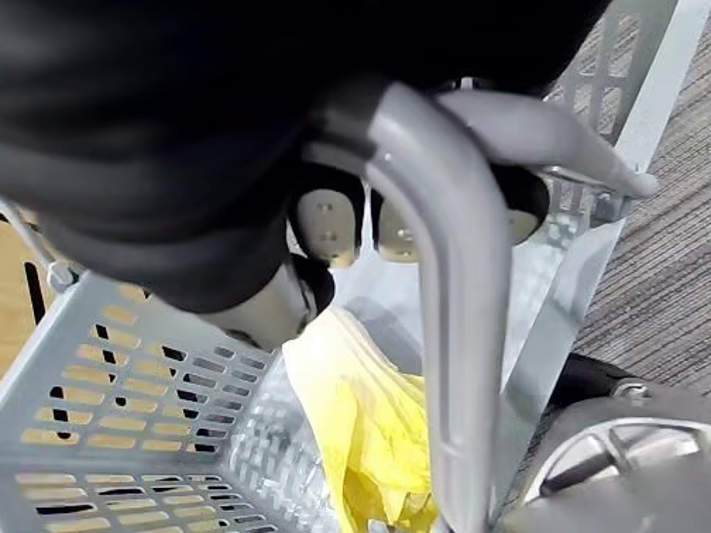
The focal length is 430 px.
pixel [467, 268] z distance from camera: 71 mm
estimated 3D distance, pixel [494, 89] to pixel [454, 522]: 106 mm
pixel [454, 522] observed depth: 114 mm
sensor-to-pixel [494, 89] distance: 74 mm
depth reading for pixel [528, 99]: 68 mm
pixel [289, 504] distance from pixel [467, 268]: 326 mm
